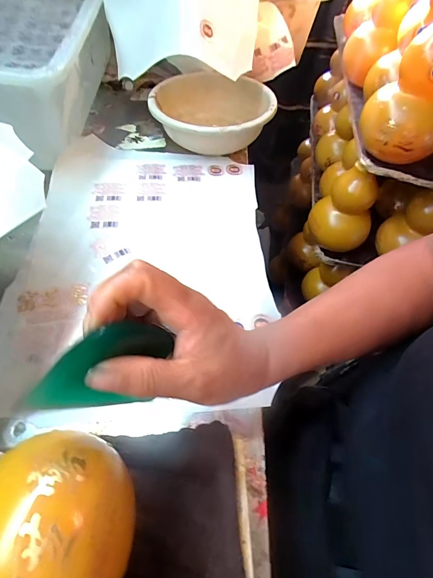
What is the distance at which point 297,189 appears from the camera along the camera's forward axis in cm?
92.6

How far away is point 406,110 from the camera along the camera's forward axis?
39.0cm

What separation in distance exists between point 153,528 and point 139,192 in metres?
0.393

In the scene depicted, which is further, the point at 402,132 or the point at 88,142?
the point at 88,142

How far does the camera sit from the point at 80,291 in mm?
399

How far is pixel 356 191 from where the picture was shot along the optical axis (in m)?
0.514

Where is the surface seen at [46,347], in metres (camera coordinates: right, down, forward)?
(-0.173, 0.060, 0.363)

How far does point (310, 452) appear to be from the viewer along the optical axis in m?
0.312

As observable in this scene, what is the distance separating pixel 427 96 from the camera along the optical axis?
382mm

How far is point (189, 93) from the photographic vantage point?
0.591 metres

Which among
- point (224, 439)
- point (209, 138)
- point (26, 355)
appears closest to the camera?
point (224, 439)

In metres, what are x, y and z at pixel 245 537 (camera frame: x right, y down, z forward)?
(0.020, 0.169, 0.234)

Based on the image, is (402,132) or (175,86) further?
(175,86)

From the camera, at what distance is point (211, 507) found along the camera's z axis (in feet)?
0.793

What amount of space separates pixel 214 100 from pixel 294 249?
35.4 centimetres

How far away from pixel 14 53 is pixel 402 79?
538mm

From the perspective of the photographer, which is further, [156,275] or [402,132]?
[402,132]

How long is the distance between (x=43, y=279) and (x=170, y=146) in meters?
0.296

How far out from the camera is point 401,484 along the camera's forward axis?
0.643 ft

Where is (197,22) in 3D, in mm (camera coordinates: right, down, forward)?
(-26, -375, 499)

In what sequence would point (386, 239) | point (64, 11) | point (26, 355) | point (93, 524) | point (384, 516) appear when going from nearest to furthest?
point (93, 524) < point (384, 516) < point (26, 355) < point (386, 239) < point (64, 11)

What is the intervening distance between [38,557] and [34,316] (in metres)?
0.274
